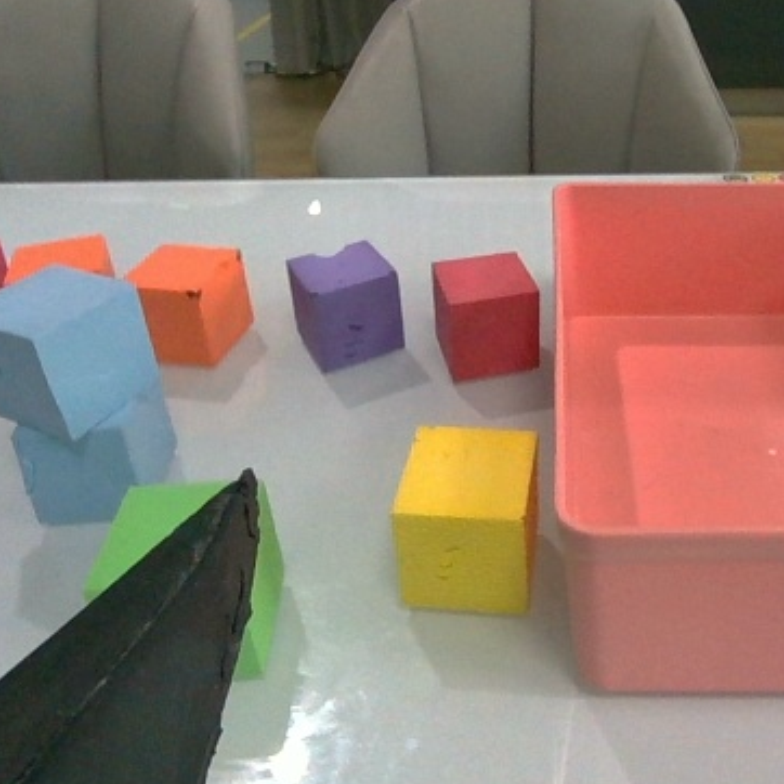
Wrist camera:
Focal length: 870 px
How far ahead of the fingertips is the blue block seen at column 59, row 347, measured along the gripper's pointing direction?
The blue block seen at column 59, row 347: 266 mm.
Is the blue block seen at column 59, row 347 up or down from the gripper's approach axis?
It's down in the gripper's frame.
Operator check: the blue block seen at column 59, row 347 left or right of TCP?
The blue block seen at column 59, row 347? left.
